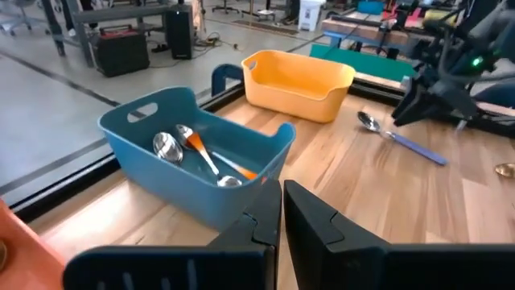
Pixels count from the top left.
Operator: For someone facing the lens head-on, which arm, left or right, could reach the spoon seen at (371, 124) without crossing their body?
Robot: left
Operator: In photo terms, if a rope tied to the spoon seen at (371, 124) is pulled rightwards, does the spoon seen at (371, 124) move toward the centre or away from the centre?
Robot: away from the centre
